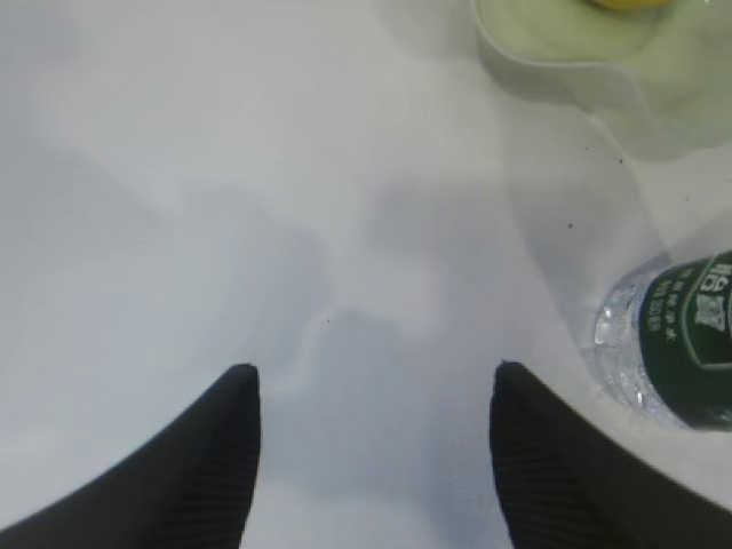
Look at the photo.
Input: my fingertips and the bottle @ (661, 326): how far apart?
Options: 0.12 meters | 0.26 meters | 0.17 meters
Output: 0.12 meters
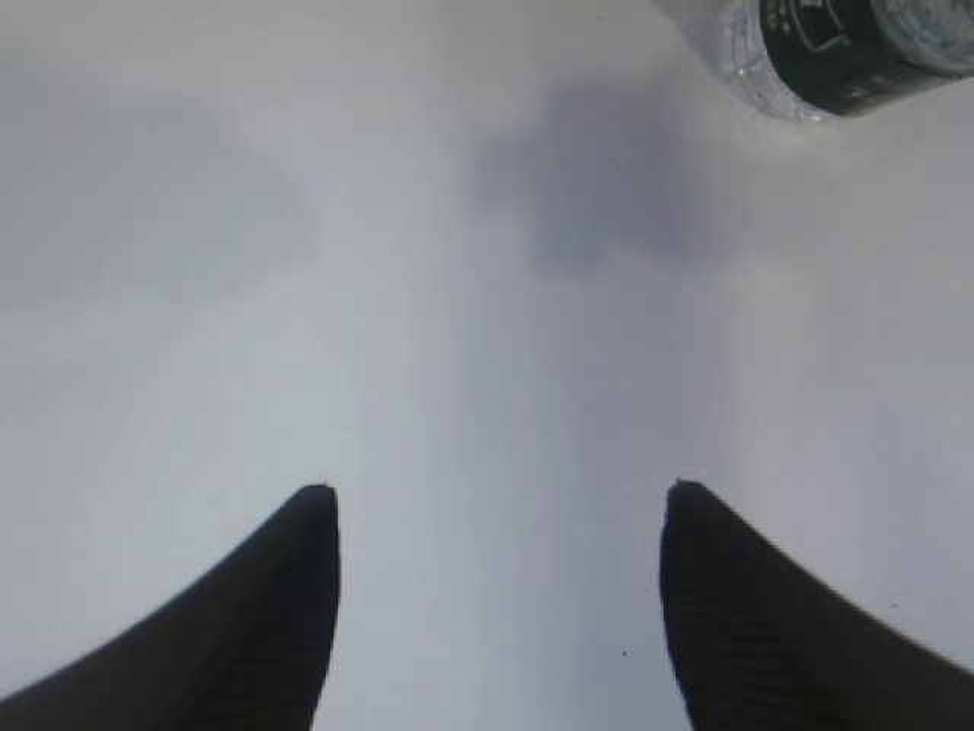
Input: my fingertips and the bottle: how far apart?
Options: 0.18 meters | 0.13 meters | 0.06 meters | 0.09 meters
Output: 0.18 meters
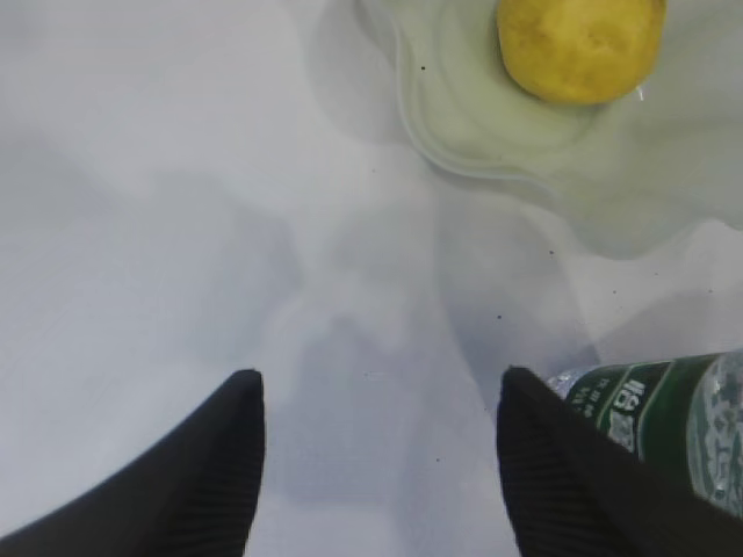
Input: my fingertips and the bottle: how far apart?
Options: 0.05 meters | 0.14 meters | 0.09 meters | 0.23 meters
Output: 0.09 meters
